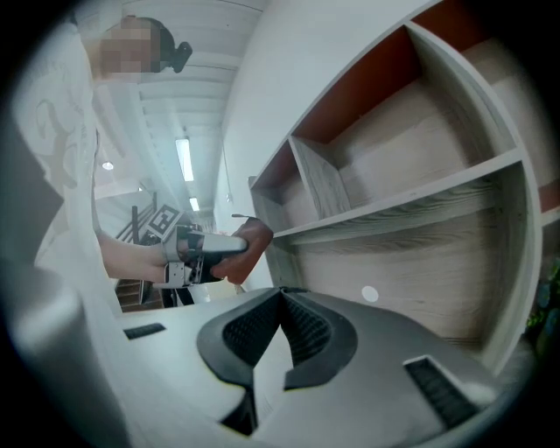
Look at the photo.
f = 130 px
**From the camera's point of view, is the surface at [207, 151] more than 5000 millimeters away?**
no

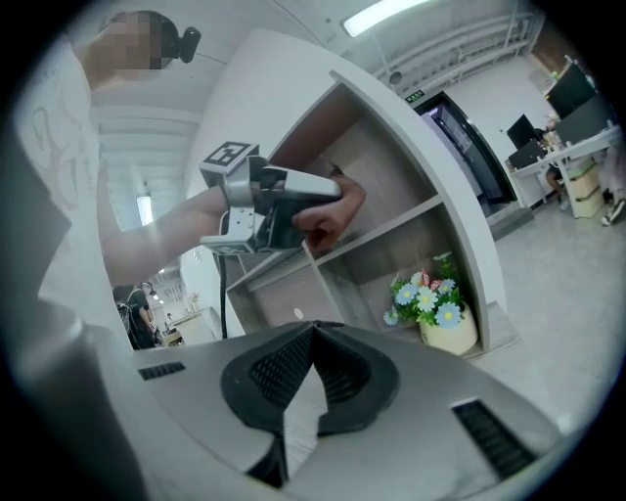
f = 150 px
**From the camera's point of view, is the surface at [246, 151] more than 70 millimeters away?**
yes

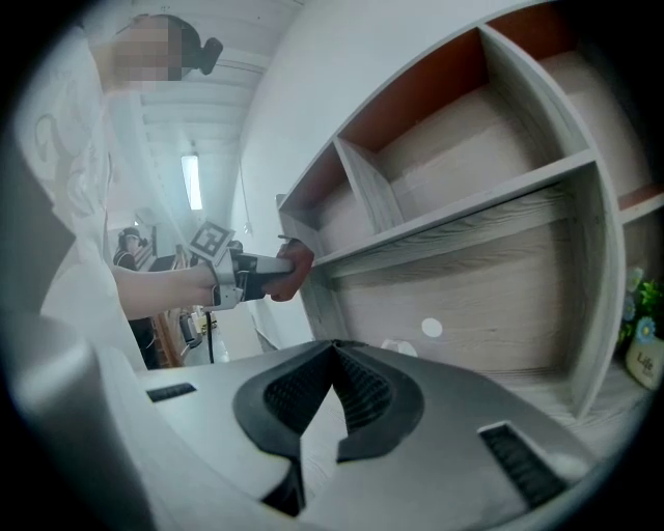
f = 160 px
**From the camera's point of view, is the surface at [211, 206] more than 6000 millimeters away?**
no

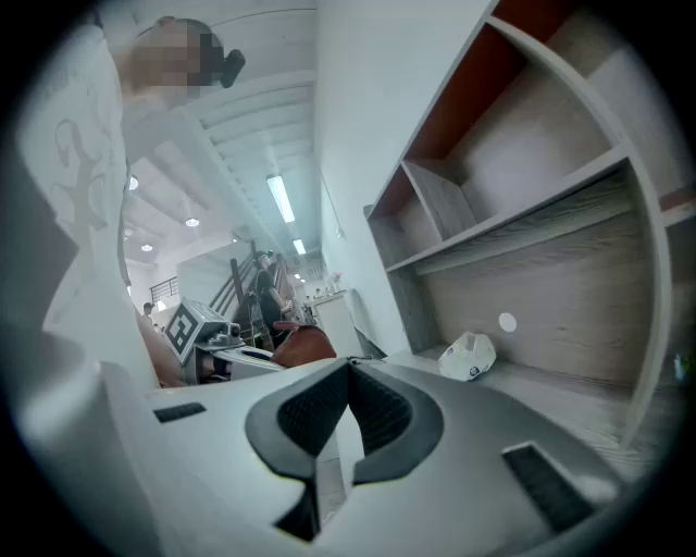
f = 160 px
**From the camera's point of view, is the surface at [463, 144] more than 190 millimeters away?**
yes

